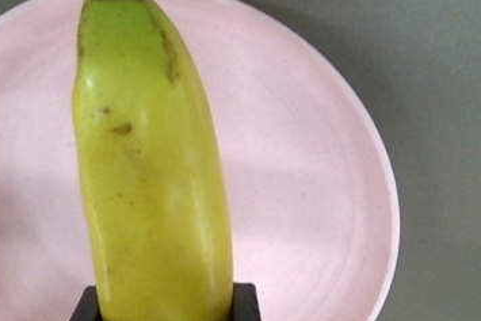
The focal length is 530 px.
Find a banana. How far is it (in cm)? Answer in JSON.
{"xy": [148, 149], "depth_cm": 12.6}
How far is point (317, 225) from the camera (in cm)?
21.4
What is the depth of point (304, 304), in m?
0.22
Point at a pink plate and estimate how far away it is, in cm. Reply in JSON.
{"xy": [306, 165], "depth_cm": 21.0}
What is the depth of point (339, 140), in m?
0.20
